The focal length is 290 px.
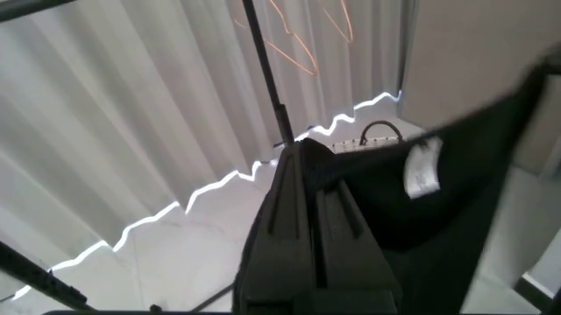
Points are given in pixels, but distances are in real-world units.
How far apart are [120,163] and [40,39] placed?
0.592 metres

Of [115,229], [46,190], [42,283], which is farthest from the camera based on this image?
[115,229]

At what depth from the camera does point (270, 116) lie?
1.632m

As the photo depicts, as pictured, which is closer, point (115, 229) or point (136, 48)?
point (136, 48)

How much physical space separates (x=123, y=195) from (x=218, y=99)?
72.0 cm

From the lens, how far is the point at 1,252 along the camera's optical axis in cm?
60.7

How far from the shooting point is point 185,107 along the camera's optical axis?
1.389 meters

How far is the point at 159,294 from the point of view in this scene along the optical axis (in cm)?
125.5

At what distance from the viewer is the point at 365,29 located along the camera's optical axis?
1717 mm

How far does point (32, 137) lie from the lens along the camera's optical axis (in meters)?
1.152

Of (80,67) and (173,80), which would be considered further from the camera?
(173,80)

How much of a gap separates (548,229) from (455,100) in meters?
0.705

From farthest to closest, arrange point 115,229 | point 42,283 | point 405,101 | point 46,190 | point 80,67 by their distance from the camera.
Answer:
point 405,101
point 115,229
point 46,190
point 80,67
point 42,283

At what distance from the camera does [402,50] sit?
1934 mm

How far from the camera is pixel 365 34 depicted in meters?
1.734

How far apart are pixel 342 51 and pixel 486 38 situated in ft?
2.341

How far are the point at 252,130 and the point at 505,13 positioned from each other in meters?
1.254

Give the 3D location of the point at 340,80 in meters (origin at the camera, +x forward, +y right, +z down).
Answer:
(1.809, 0.386, -0.514)

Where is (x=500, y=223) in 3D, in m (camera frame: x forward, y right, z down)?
(1.148, 0.895, 0.257)

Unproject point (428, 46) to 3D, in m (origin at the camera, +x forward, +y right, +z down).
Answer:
(1.486, 0.781, -0.602)

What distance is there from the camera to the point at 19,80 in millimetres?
1042

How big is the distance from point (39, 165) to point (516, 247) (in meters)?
1.969

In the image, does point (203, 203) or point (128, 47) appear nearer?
point (128, 47)
